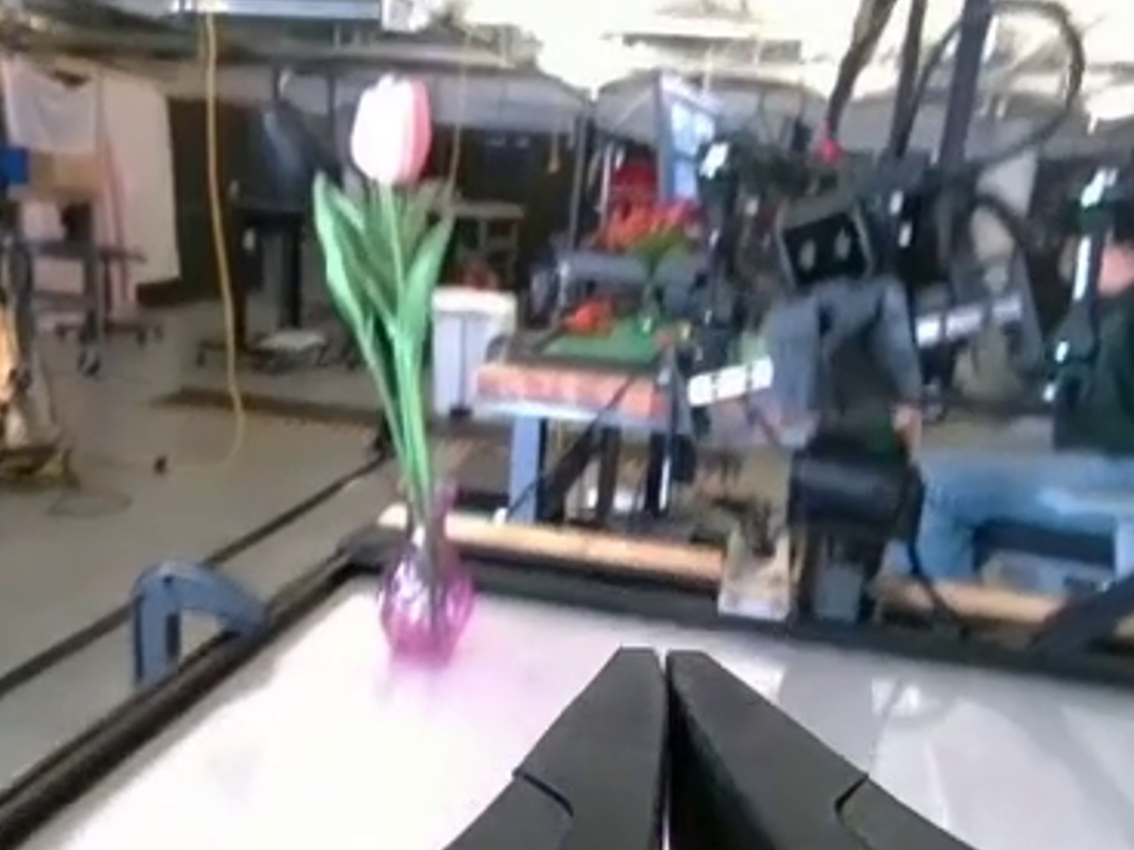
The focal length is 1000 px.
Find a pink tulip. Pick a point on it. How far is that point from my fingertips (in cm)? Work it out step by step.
Where the fingertips would meet: at (672, 703), depth ≈ 11.0 cm
Pink tulip: at (392, 118), depth ≈ 48.6 cm
Ahead = object depth - fingertip depth = 48.6 - 11.0 = 37.6 cm
Right of the fingertips ≈ -10.1 cm
Down from the fingertips ≈ -21.9 cm
Straight-line distance = sqrt(ahead^2 + right^2 + down^2) = sqrt(37.6^2 + (-10.1)^2 + (-21.9)^2) = 44.7 cm
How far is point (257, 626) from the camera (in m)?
0.632
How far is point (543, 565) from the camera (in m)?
0.787
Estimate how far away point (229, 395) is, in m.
5.180
